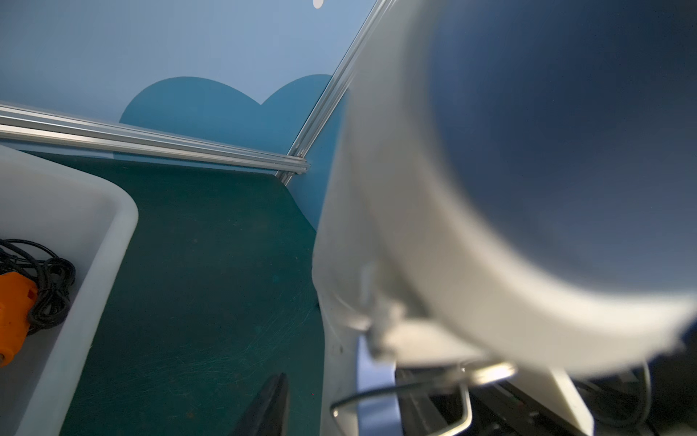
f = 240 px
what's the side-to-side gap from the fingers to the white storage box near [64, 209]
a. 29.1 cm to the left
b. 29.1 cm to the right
a.
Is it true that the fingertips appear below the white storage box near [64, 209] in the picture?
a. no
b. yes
b.
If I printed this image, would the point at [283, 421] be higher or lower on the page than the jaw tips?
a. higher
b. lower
b.
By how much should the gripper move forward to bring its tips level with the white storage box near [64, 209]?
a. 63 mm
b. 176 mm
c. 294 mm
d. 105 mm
b.
